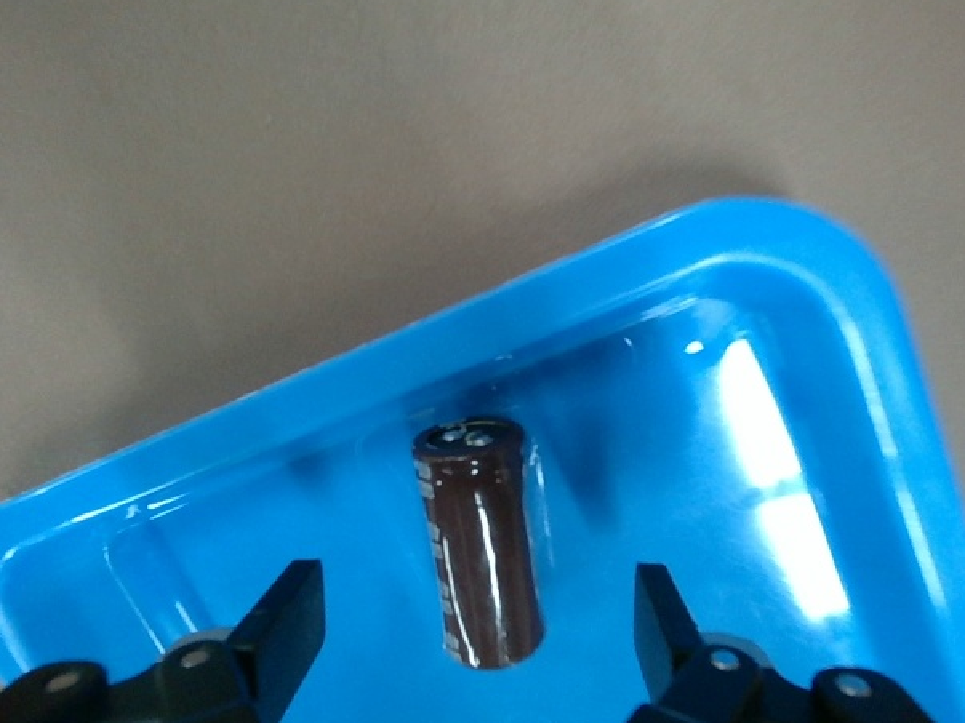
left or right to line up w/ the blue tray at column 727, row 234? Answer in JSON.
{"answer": "right"}

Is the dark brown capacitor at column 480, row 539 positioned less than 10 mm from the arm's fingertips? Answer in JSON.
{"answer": false}

